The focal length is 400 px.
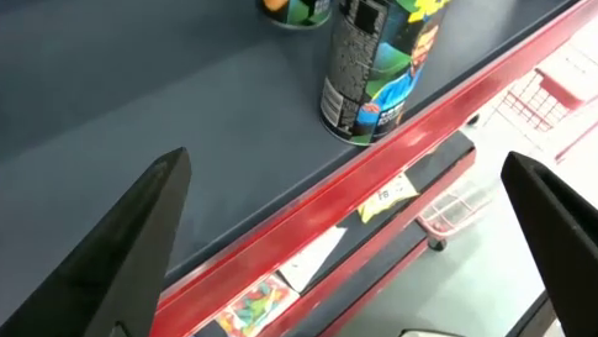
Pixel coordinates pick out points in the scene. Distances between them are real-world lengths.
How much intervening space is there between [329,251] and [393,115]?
0.431 m

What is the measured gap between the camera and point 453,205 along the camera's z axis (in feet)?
4.368

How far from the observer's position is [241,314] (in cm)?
61.0

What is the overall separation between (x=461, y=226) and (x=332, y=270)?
2.385 ft

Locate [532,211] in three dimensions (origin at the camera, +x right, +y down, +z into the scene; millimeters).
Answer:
(66, 12, 111)

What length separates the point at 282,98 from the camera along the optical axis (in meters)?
0.332

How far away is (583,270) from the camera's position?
88mm

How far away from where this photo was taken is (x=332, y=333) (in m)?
1.032

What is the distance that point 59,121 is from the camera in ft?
0.997

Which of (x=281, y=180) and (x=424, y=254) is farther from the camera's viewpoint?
(x=424, y=254)

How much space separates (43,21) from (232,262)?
271mm

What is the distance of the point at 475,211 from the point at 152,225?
4.552ft

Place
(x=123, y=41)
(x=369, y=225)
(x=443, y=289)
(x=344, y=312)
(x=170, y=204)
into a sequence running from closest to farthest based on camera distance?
(x=170, y=204), (x=123, y=41), (x=369, y=225), (x=344, y=312), (x=443, y=289)

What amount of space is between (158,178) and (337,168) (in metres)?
0.200

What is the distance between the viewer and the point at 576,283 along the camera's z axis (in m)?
0.091

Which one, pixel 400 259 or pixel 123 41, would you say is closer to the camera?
pixel 123 41

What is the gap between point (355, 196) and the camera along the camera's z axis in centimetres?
32.1

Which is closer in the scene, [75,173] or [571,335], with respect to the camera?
[571,335]

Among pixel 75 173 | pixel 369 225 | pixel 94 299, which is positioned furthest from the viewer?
pixel 369 225

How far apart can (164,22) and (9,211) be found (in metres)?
0.200

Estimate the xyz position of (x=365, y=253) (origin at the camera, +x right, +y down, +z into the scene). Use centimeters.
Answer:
(12.3, 15.7, 73.6)

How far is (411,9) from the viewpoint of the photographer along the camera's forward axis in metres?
0.224

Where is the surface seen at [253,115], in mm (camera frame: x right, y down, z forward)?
(-35, -41, 320)
